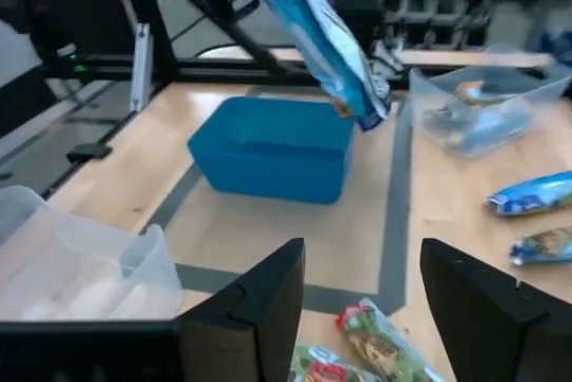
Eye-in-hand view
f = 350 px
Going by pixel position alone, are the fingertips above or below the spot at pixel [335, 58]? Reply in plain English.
In the image, the fingertips are below the spot at pixel [335, 58].
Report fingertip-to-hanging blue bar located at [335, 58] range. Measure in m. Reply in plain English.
Roughly 0.242 m.
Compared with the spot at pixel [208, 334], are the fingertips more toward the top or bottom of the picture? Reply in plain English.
The fingertips are closer to the top edge than the spot at pixel [208, 334].
